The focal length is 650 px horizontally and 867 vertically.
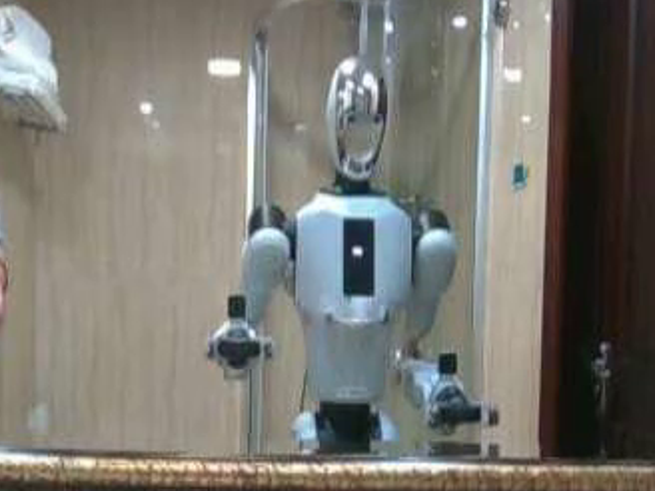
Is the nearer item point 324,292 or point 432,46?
point 324,292

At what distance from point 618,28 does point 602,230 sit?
15.50 inches

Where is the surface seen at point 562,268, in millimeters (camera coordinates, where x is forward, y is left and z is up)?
(1863, -636, -54)

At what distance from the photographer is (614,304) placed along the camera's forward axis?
1.793 meters

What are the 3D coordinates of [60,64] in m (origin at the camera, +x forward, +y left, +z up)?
(2.695, 1.124, 0.572)

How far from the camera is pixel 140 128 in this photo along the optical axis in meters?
2.728

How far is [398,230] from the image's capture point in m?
1.286

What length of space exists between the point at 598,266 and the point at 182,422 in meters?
1.374

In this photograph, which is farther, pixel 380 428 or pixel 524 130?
pixel 524 130

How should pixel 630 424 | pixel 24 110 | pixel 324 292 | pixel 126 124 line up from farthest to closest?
pixel 126 124, pixel 24 110, pixel 630 424, pixel 324 292

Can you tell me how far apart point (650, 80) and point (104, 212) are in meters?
1.703

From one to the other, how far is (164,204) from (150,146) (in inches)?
6.71

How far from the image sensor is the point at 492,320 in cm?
176.9

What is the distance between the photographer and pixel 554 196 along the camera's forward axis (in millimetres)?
1889

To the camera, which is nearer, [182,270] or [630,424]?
[630,424]

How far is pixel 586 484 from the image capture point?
0.724 m

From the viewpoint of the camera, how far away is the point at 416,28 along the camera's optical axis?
8.157 ft

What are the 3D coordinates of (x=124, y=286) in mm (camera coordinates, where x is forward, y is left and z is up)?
(2277, 731, -109)

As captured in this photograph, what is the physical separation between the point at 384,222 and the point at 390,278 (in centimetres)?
8.2

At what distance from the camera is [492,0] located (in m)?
2.392

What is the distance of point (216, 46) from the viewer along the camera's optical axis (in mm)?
2825

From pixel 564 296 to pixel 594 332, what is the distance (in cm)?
10.7

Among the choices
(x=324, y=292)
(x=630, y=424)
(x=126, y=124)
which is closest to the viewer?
(x=324, y=292)
